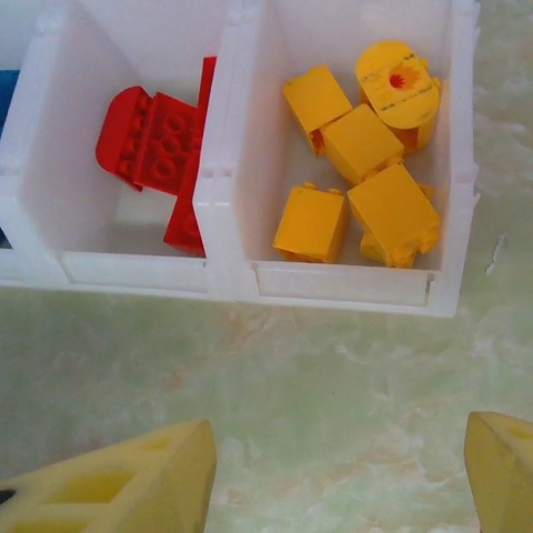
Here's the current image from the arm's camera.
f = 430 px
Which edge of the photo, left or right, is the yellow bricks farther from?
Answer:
left
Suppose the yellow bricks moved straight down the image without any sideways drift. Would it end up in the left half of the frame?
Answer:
no
